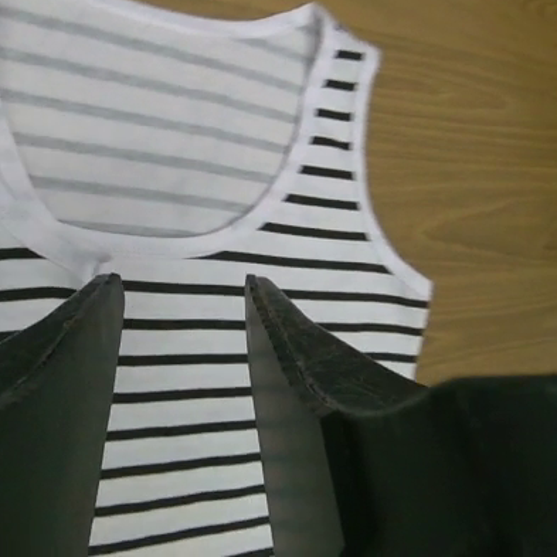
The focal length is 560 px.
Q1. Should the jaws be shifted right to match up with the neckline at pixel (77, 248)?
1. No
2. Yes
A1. 1.

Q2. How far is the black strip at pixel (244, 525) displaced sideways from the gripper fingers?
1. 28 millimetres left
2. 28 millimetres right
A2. 2.

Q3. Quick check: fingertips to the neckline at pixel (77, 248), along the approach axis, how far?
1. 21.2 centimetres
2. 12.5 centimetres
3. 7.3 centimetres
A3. 3.

